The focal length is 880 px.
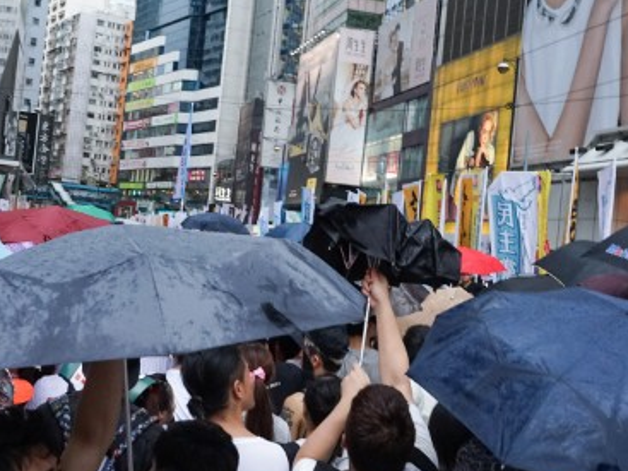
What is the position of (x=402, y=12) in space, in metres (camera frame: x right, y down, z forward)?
(6.00, -15.08, 60.09)

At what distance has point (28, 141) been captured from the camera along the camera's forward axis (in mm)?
66503

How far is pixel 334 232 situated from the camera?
4231mm

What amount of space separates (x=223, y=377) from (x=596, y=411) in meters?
1.69

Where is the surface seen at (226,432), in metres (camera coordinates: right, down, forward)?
(-0.35, 0.79, 3.54)

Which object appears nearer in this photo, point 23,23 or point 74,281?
point 74,281

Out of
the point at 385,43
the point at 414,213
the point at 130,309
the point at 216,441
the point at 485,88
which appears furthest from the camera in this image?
the point at 385,43

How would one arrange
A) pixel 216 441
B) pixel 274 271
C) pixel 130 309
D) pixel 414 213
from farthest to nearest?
pixel 414 213 > pixel 216 441 > pixel 274 271 > pixel 130 309

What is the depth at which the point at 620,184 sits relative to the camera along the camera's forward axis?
2715 cm

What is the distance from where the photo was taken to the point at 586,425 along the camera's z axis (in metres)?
2.52

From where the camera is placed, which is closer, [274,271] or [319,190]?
[274,271]

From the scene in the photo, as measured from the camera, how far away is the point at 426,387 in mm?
2967

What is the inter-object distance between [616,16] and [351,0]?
45.7 metres

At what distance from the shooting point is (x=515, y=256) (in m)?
16.3

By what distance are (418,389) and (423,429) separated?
93 centimetres

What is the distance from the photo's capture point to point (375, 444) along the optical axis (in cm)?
313

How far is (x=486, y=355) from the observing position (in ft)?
9.48

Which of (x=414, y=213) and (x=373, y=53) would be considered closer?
(x=414, y=213)

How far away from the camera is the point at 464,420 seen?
2746 millimetres

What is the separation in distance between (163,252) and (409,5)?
61.2 metres

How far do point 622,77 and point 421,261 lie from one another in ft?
99.6

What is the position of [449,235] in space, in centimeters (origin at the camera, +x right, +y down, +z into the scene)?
(330, 0, 2196)

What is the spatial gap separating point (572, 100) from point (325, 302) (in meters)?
34.8
